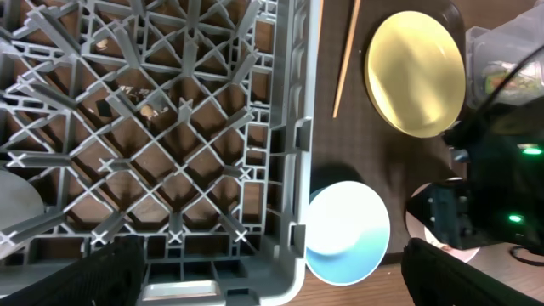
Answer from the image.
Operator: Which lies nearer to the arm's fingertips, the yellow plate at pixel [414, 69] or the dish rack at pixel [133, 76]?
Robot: dish rack
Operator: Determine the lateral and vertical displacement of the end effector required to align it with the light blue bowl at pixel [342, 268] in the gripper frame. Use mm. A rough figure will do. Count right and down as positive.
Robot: 85, 203
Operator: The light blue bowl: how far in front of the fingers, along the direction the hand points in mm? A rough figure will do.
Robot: 170
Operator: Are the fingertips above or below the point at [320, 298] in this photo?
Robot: above
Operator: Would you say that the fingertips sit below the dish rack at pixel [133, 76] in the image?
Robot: yes
